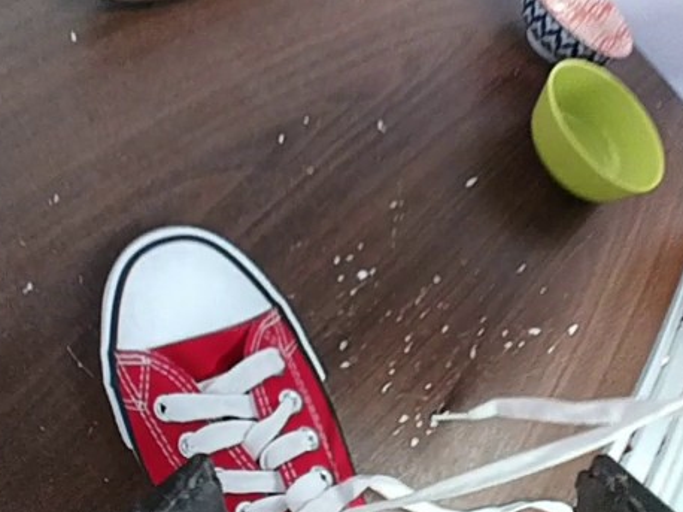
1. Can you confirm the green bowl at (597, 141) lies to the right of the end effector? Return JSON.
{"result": true}
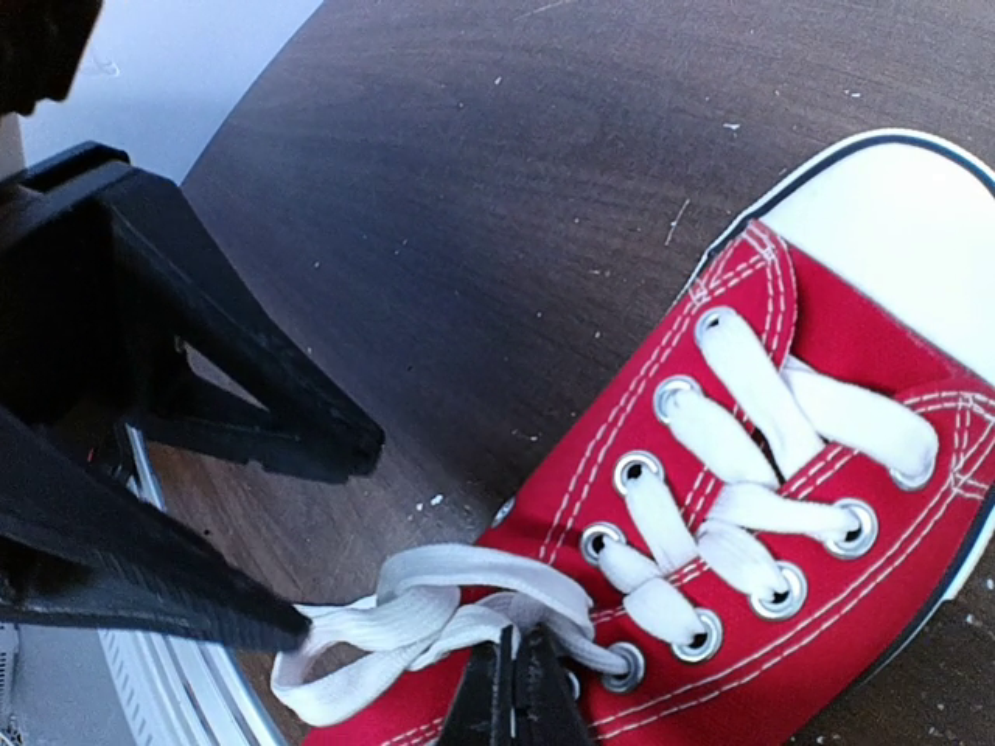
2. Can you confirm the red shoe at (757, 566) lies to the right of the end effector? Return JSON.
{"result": true}
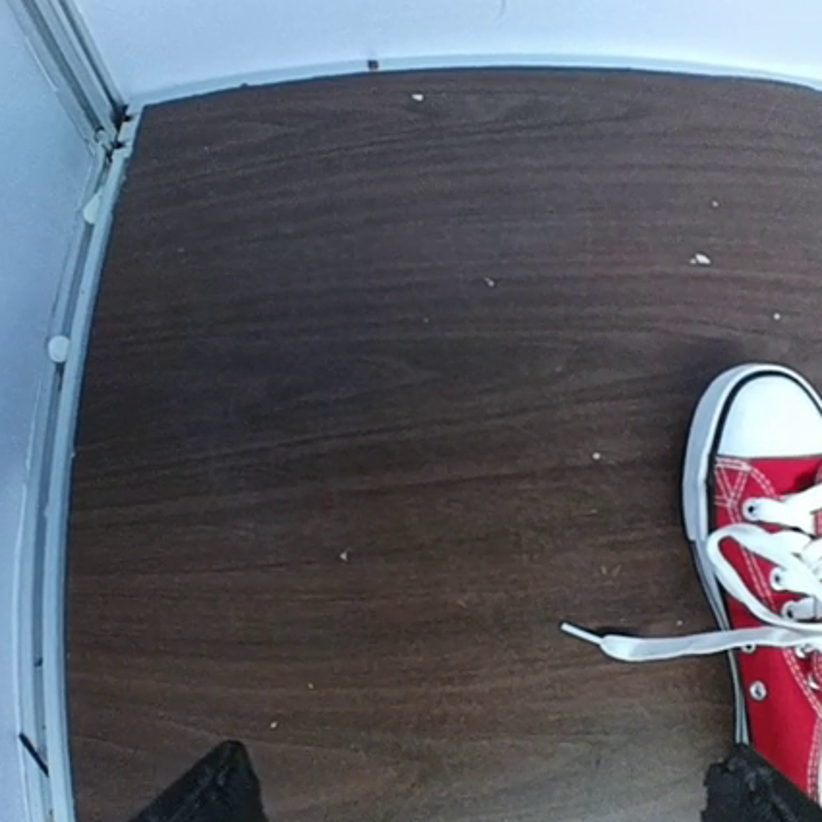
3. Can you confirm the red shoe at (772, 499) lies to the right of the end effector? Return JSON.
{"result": true}
